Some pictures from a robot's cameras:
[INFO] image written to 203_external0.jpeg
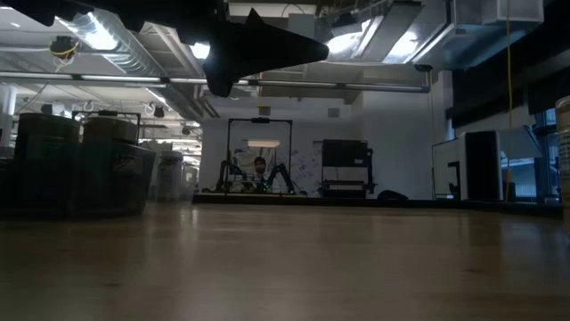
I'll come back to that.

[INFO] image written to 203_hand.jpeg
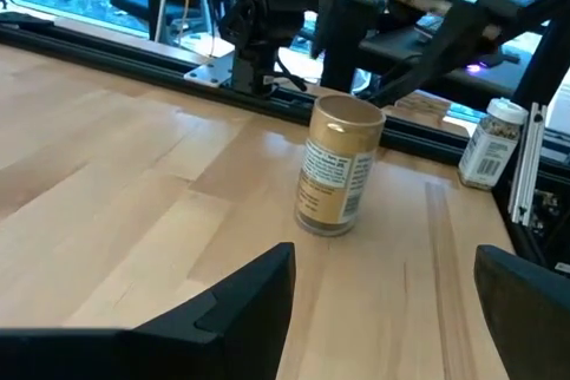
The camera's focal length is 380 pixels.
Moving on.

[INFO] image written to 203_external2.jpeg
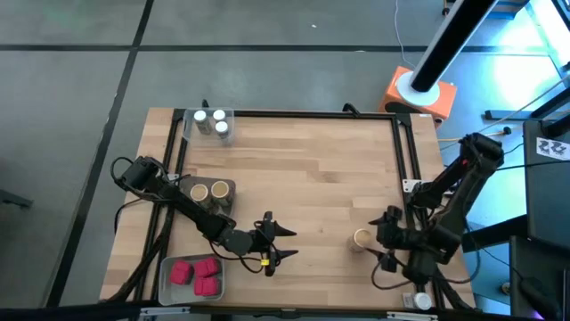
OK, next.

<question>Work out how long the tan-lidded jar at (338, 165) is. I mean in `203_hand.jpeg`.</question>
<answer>It measures roughly 4.8 inches.</answer>
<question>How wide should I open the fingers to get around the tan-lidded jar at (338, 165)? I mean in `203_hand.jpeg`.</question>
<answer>Around 2.1 inches across.</answer>
